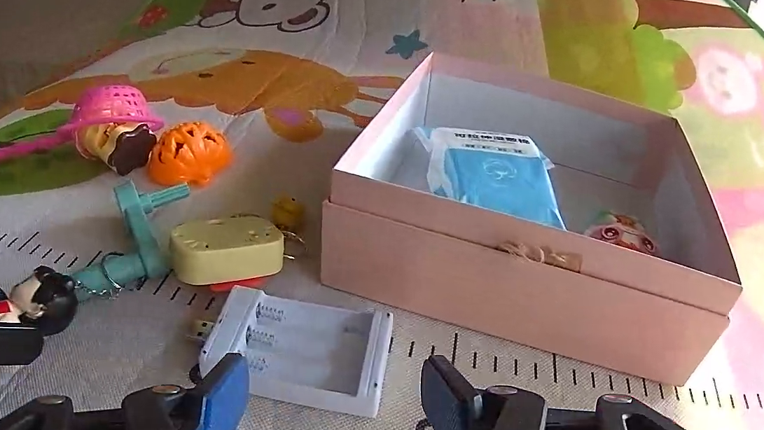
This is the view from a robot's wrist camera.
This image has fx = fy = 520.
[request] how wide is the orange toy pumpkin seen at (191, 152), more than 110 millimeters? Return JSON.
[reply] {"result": false}
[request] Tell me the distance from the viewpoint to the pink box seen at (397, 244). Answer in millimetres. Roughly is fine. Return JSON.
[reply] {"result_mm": 236}
